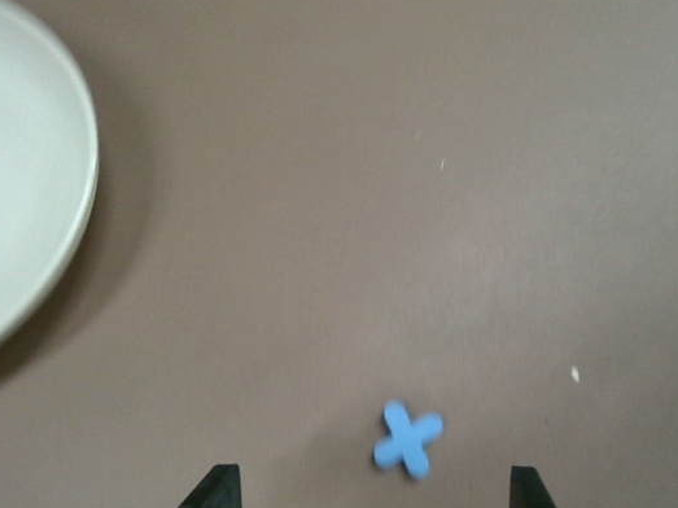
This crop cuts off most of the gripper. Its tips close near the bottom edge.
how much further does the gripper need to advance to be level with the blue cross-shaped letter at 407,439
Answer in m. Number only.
0.034
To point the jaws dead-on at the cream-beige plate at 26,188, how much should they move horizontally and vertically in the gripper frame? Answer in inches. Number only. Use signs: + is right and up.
(-6.1, 4.3)
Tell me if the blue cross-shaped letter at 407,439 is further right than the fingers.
yes
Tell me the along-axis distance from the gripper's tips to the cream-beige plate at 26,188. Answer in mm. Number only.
62
